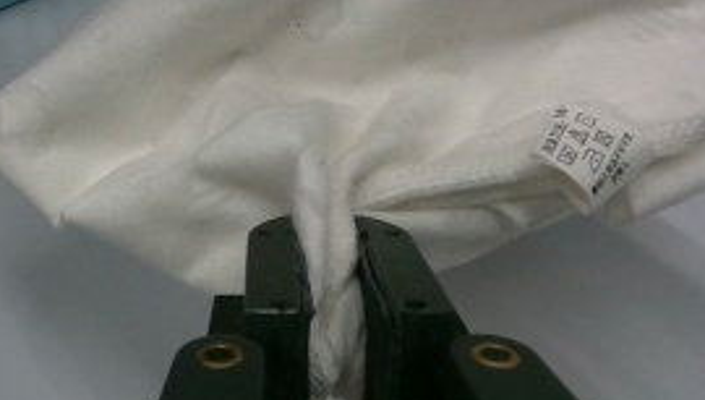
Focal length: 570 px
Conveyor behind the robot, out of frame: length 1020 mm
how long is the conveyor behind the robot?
1020 mm
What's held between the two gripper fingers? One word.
Fabric
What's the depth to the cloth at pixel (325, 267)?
Approx. 3.7 inches
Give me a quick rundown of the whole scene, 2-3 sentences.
Two dark gripper fingers are closed on a bunched-up fold of off-white fabric. The rest of the fabric spreads out beyond the fingers, with a printed tag showing on the right. The background is a plain pale grey surface.
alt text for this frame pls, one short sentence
A dark two-fingered gripper pinches a piece of fabric above a pale surface.
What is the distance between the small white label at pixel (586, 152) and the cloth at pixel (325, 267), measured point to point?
Approx. 2.1 inches
